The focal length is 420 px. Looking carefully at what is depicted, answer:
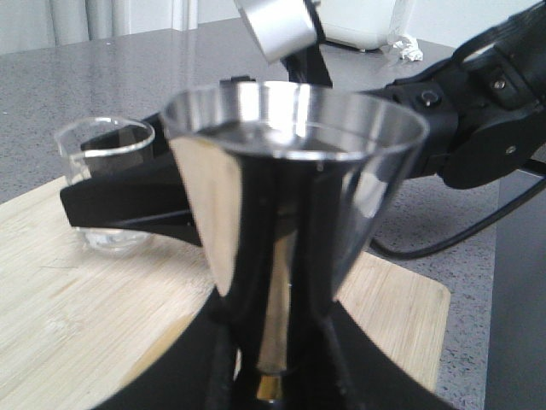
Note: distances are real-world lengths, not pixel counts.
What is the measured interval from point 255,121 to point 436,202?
0.343 m

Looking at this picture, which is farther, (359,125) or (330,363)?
(359,125)

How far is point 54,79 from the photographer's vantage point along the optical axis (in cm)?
51.4

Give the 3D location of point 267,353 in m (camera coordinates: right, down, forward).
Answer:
(-0.001, 0.031, 0.080)

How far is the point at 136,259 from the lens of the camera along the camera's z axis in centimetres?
25.2

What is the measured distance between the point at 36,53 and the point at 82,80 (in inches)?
4.68

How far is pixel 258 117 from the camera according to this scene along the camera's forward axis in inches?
4.06

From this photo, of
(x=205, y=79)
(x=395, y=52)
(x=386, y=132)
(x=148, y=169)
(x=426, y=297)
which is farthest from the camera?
(x=395, y=52)

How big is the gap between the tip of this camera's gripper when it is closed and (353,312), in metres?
0.139

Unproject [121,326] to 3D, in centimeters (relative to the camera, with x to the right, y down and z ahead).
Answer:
(-7.5, 6.9, 21.1)

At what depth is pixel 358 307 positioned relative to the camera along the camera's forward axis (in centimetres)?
24.5

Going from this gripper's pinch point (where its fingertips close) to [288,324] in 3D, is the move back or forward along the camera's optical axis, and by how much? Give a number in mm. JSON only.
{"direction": "back", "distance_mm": 40}

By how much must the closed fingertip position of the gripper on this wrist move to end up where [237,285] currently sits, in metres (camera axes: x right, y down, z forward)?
(-0.006, -0.016, -0.043)

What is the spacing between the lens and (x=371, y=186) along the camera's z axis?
0.065 m

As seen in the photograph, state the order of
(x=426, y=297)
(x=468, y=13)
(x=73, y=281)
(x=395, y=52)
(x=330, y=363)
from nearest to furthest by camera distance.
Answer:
(x=330, y=363) < (x=73, y=281) < (x=426, y=297) < (x=395, y=52) < (x=468, y=13)

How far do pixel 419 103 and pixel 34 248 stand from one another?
0.235 metres

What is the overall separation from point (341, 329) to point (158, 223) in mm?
153

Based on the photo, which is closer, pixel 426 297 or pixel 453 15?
pixel 426 297

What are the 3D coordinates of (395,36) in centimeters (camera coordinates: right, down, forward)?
(26.8, -33.3, 93.2)

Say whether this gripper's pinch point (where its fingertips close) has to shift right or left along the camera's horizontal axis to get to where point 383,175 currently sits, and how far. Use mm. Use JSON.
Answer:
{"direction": "right", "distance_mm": 17}

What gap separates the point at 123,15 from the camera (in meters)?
0.728

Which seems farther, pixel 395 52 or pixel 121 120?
pixel 395 52

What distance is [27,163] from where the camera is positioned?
0.352 metres

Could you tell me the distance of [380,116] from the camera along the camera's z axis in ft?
0.317

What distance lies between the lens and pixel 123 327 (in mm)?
210

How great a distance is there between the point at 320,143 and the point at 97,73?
532mm

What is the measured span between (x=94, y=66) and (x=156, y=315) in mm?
464
